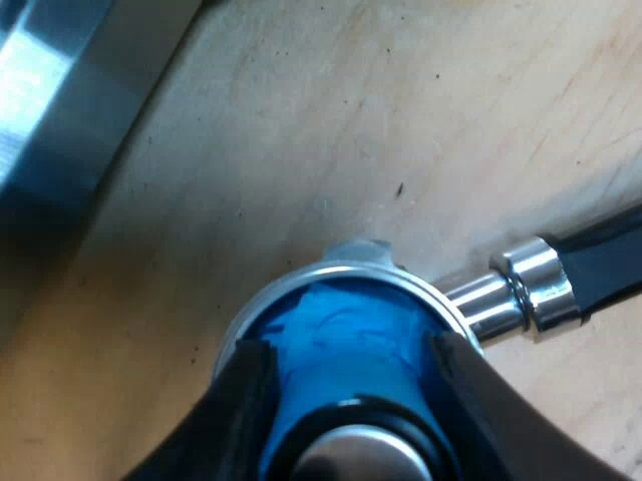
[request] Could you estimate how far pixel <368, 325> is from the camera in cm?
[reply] 11.9
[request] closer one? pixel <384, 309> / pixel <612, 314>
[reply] pixel <384, 309>
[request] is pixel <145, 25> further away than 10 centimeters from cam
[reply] Yep
